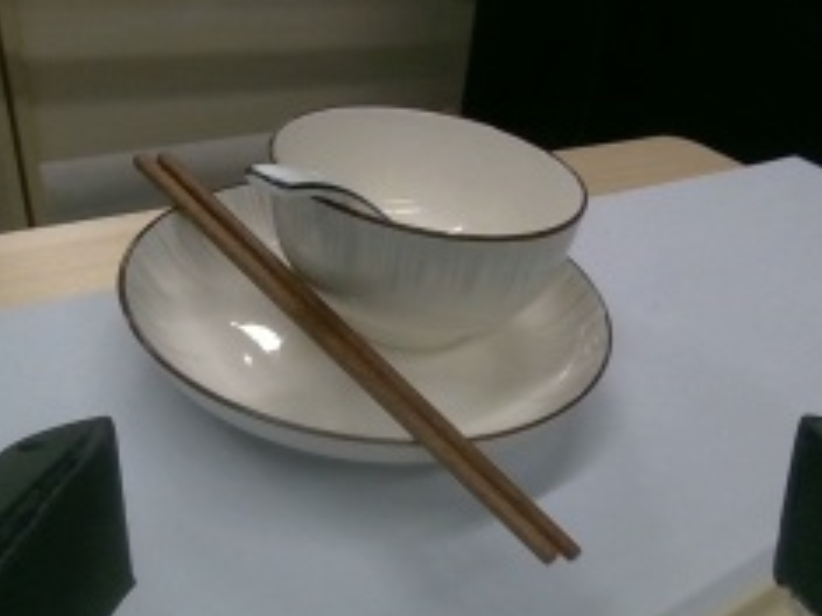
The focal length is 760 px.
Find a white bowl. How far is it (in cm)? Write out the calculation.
Location: (431, 271)
Opposite edges: (278, 229), (575, 229)
Size in the image = 575 - 278 = 297 px
Physical size ~ 9.7 cm
Depth = focal length * physical size / size in the image = 760 * 9.7 / 297 = 24.8 cm
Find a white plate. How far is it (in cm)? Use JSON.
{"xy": [505, 379], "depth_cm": 28.5}
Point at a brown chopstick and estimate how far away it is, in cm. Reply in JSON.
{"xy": [411, 411], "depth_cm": 21.8}
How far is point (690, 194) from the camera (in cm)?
47.2
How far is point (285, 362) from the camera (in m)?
0.28
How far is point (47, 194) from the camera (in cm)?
141.6
